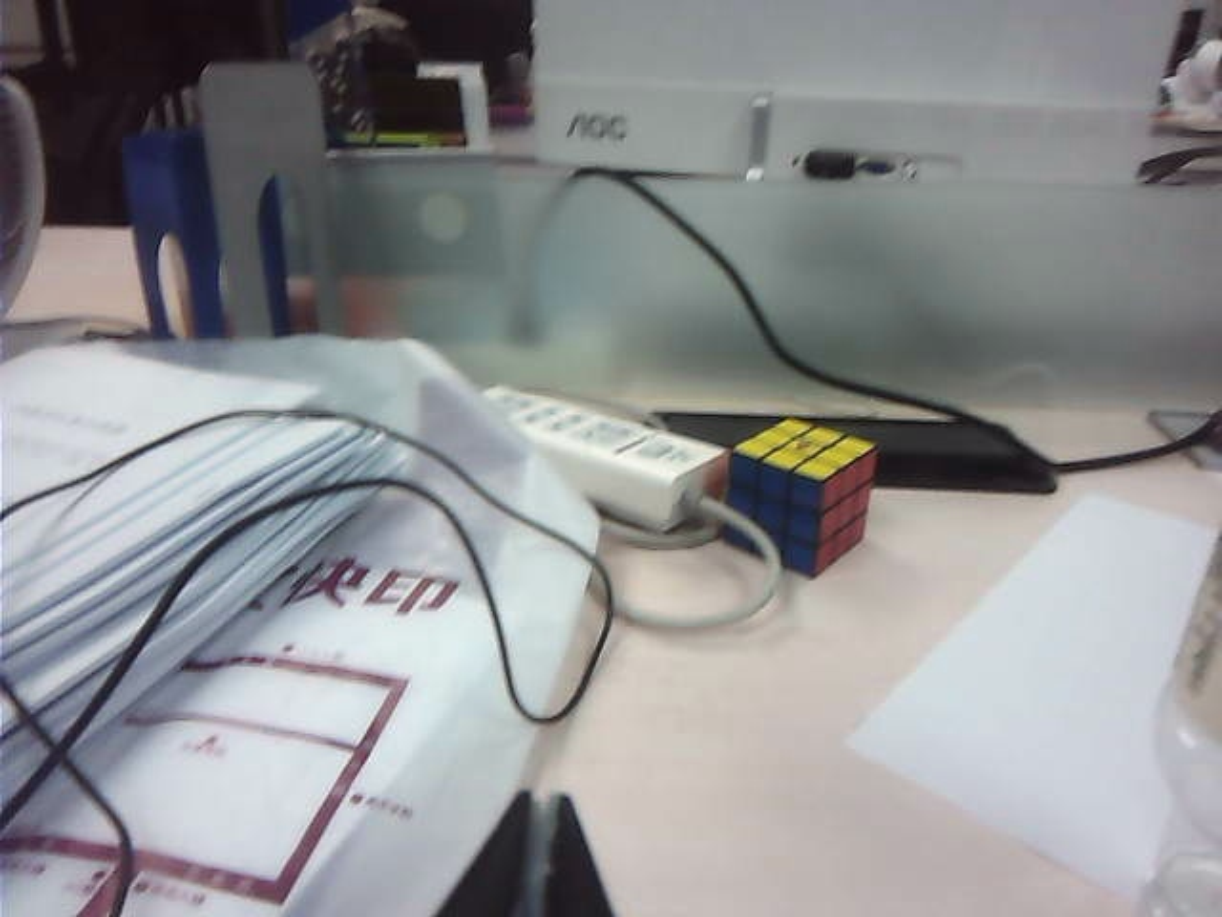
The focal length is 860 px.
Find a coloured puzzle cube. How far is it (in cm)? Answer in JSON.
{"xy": [799, 476], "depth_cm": 43.5}
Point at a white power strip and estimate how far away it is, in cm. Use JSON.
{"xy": [638, 472], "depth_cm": 46.7}
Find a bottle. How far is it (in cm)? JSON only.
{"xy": [1186, 889], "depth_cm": 28.1}
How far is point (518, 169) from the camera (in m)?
0.618
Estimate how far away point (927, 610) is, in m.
0.427
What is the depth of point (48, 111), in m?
1.787
